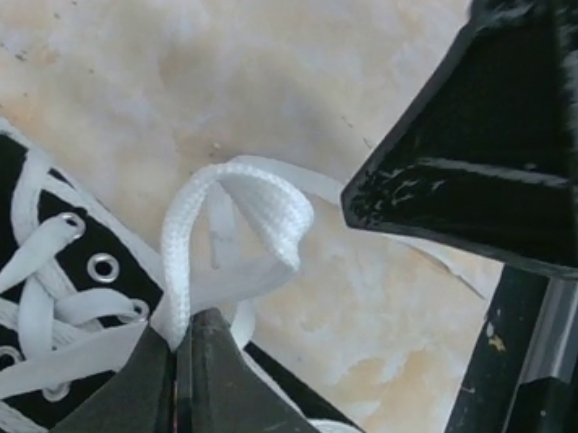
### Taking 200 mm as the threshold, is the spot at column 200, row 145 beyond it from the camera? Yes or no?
yes

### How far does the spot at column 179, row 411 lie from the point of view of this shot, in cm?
9.3 cm

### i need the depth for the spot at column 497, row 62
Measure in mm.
178 mm

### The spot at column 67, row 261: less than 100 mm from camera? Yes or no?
no

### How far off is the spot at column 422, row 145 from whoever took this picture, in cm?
20.1 cm

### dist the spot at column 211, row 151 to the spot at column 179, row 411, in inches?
7.7 in

